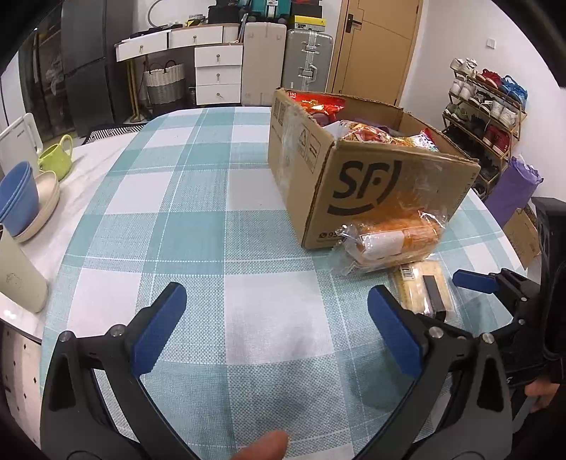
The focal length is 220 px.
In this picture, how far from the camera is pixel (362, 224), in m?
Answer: I'd estimate 0.191 m.
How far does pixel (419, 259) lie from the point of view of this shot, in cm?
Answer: It's roughly 20.4 cm from the lens.
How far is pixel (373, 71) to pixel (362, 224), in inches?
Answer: Approximately 126.2 in.
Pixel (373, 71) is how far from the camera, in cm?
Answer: Approximately 228.7 cm.
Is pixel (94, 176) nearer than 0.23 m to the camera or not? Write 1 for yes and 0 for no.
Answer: 0
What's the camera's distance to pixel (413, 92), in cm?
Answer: Somewhere near 235.0 cm.
